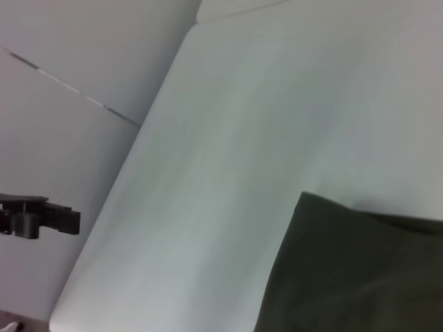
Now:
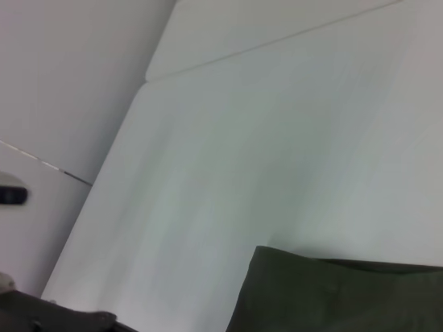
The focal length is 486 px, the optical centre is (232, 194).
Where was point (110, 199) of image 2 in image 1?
[160, 141]
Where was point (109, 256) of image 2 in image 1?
[161, 196]
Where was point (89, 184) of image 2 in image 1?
[138, 125]
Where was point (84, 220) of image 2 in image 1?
[134, 159]
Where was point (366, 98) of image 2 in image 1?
[437, 54]
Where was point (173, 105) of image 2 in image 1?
[226, 49]
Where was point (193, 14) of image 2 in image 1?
out of view
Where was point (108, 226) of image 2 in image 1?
[159, 166]
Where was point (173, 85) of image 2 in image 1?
[226, 28]
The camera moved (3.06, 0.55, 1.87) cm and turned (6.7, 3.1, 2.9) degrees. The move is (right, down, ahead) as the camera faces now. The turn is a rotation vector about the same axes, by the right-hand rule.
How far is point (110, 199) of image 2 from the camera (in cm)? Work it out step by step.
Same point in image 1: (160, 141)
Lens distortion: small
Without the rotation = (160, 141) rotated by (-6.7, -3.1, -2.9) degrees = (132, 202)
Parallax in x = 132 - 110 = 22 px
Pixels from centre = 132 - 232 = -100 px
Depth = (focal length × move right - pixels from centre × move ahead) / parallax = (486 × 3.06 - (-100) × 1.87) / 22 = (1487.16 - (-187)) / 22 = 1674.16 / 22 = 76.1 cm
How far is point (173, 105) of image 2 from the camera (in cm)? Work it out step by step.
Same point in image 1: (226, 49)
Lens distortion: small
Without the rotation = (226, 49) rotated by (-6.7, -3.1, -2.9) degrees = (194, 110)
Parallax in x = 194 - 173 = 21 px
Pixels from centre = 194 - 232 = -38 px
Depth = (focal length × move right - pixels from centre × move ahead) / parallax = (486 × 3.06 - (-38) × 1.87) / 21 = (1487.16 - (-71.06)) / 21 = 1558.22 / 21 = 74.2 cm
